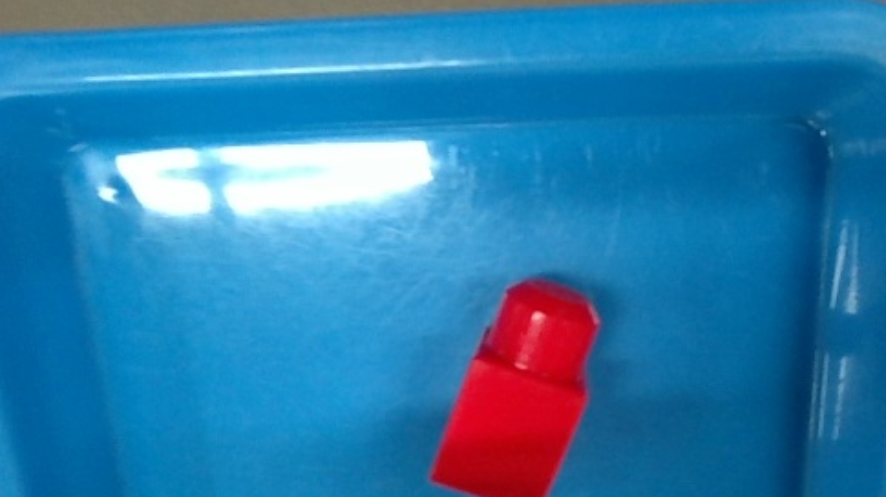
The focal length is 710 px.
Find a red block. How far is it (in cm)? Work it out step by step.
Pixel: (517, 408)
Edges: (468, 371), (580, 416)
Apparent span = √((580 − 468)² + (416 − 371)²) = 121 px
Real span ≈ 3.1 cm
Distance = focal length × real span ÷ apparent span = 710 × 3.1 ÷ 121 = 18.2 cm
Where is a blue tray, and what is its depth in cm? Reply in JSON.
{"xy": [234, 247], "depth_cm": 20.4}
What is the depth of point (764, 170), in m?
0.192
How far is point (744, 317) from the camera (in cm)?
20.4
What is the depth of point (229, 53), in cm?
15.9
